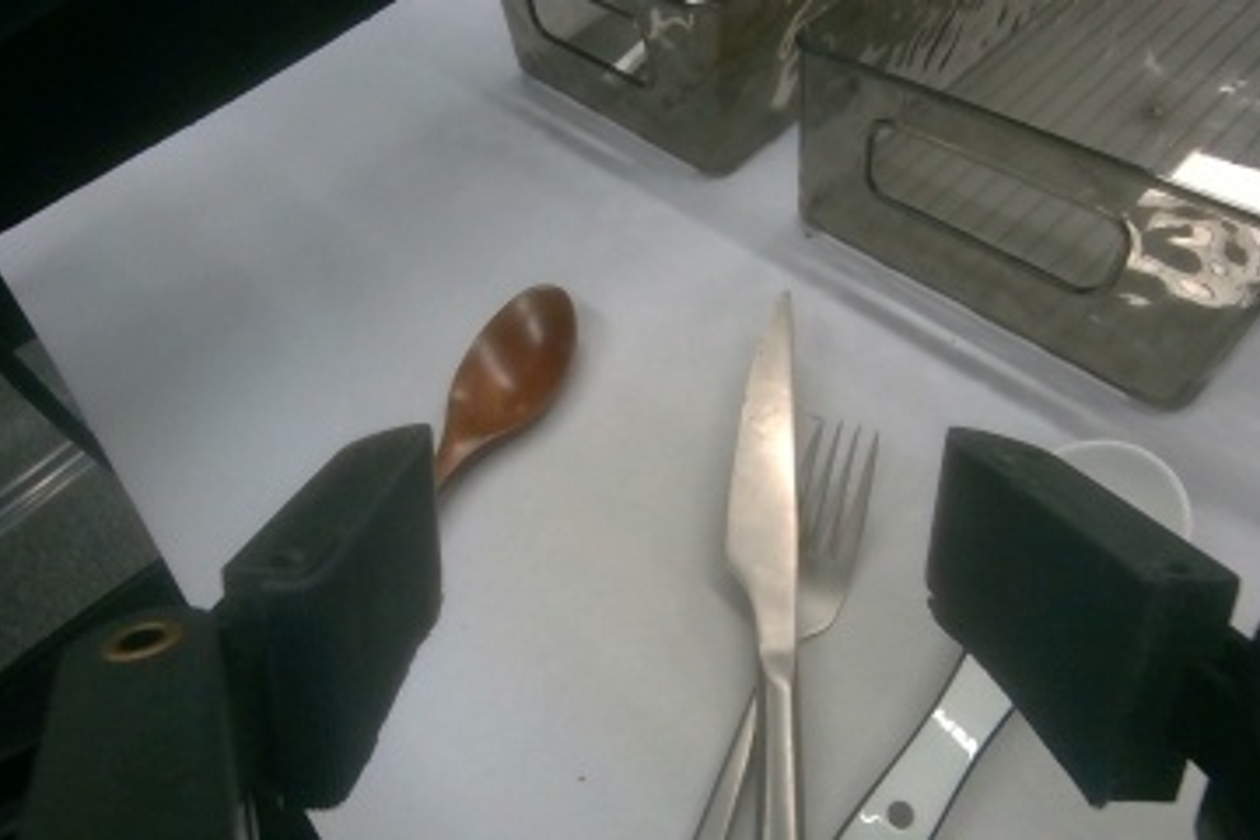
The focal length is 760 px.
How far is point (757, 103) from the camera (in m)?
0.31
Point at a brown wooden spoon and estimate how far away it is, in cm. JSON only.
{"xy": [516, 362], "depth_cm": 27.1}
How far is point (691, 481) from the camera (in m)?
0.25
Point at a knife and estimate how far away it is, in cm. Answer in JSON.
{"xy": [761, 551], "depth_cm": 21.8}
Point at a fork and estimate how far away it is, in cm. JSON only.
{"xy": [834, 498], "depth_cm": 23.8}
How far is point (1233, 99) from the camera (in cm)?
29.5
